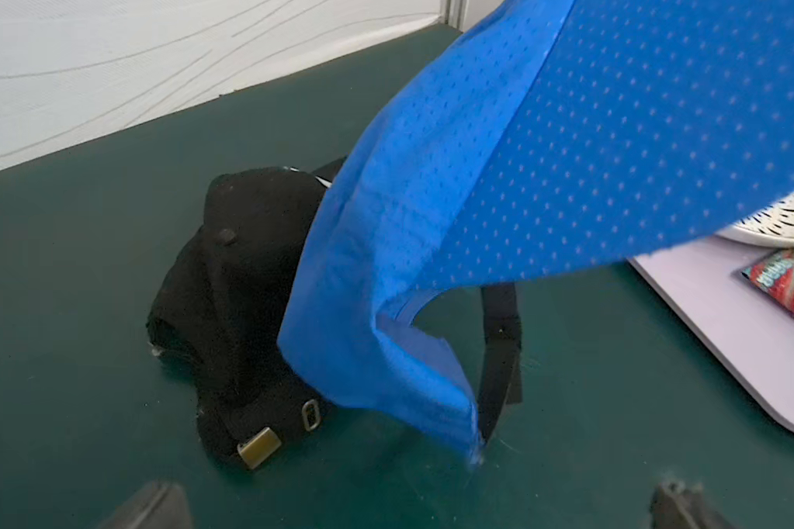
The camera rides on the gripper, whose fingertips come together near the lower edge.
[INFO] the crown near (389, 293) sideways correction: 8 millimeters left
